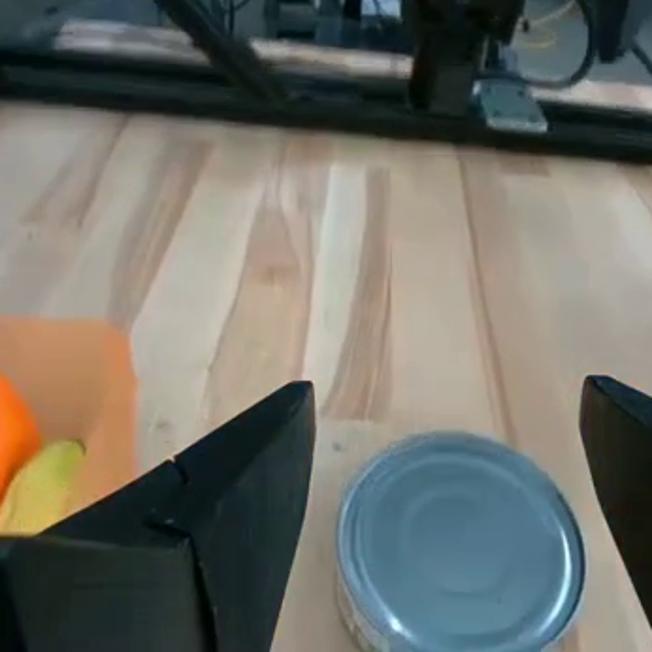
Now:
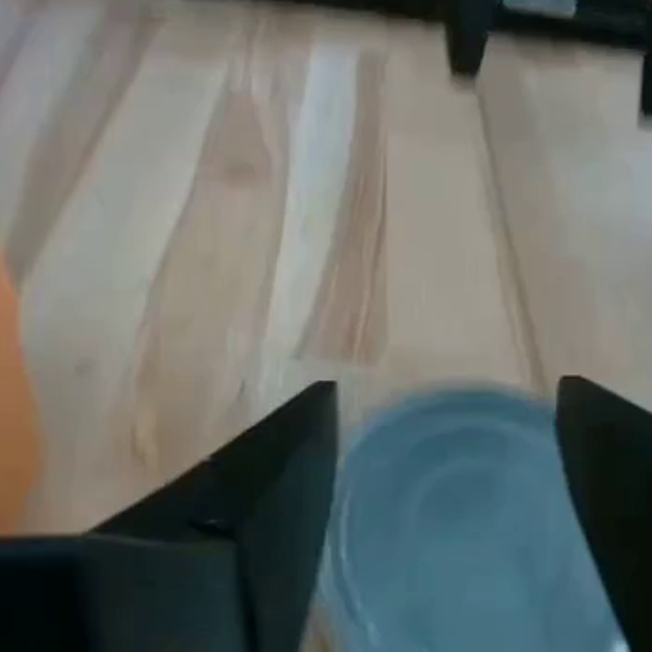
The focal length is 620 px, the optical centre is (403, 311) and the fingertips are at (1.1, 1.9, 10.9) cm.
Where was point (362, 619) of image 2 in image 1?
[384, 612]
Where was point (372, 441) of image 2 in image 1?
[378, 475]
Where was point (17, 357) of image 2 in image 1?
[133, 418]
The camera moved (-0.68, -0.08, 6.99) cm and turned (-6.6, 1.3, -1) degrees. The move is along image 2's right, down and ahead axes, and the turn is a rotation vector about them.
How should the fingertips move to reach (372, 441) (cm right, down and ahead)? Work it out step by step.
Same point in image 1: (378, 475)
Lens distortion: small
Corrected for the turn = (378, 475) rotated by (6.6, -1.3, 1) degrees = (362, 400)
Shift in y = 400 − 441 = -41 px
Pixels from centre = 400 − 311 = 89 px
Depth = (focal length × move down − pixels from centre × move ahead) ÷ shift = (620 × (-0.08) − 89 × 6.99) ÷ (-41) = (-49.6 − 622.11) ÷ (-41) = -671.71 ÷ (-41) = 16.4 cm
Right of the camera = (x − centre x) × depth ÷ focal length = (372 − 403) × 16.4 ÷ 620 = -0.8 cm
Down from the camera = (y − centre y) × depth ÷ focal length = (441 − 311) × 16.4 ÷ 620 = 3.4 cm
From the fingertips = (right, down, depth) − fingertips = (-0.8, 3.4, 16.4) − (1.1, 1.9, 10.9) = (-1.9, 1.5, 5.5) cm
Is that point where the fingertips would close? no
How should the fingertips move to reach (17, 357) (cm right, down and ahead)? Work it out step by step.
Same point in image 1: (133, 418)
Lens distortion: small
Corrected for the turn = (133, 418) rotated by (6.6, -1.3, 1) degrees = (118, 341)
Shift in x = 118 − 17 = 101 px
Pixels from centre = 118 − 403 = -285 px
Depth = (focal length × move right − pixels from centre × move ahead) ÷ shift = (620 × (-0.68) − (-285) × 6.99) ÷ 101 = (-421.6 − (-1992.15)) ÷ 101 = 1570.55 ÷ 101 = 15.5 cm
Right of the camera = (x − centre x) × depth ÷ focal length = (17 − 403) × 15.5 ÷ 620 = -9.7 cm
Down from the camera = (y − centre y) × depth ÷ focal length = (357 − 311) × 15.5 ÷ 620 = 1.1 cm
From the fingertips = (right, down, depth) − fingertips = (-9.7, 1.1, 15.5) − (1.1, 1.9, 10.9) = (-10.8, -0.8, 4.6) cm
Is that point where the fingertips would close? no
